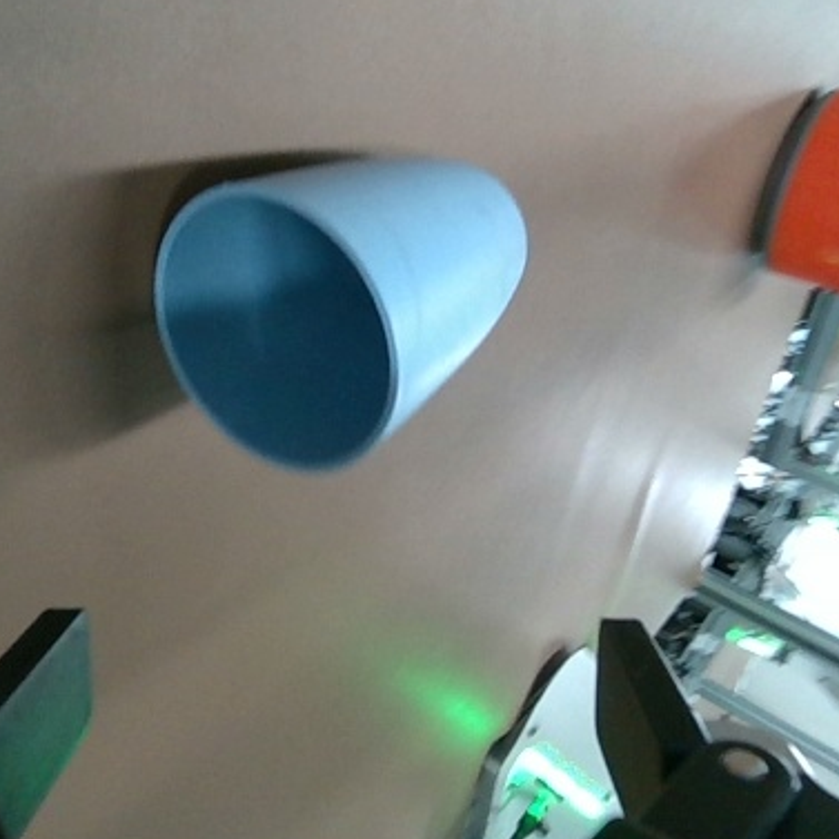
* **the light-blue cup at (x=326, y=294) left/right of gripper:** Left
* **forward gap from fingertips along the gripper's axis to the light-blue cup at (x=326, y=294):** 107 millimetres
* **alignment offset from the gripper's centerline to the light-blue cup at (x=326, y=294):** Left: 12 millimetres, up: 67 millimetres
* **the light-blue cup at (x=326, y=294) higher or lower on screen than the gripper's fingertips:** Higher
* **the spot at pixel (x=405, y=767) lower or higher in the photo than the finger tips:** Lower
